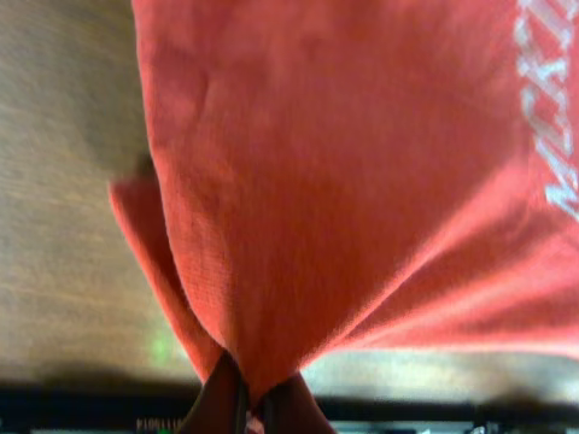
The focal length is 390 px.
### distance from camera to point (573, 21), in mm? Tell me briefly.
Depth: 200 mm.

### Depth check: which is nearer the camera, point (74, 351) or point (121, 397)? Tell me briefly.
point (74, 351)

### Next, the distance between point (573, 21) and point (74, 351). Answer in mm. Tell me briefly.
Best guess: 326 mm.

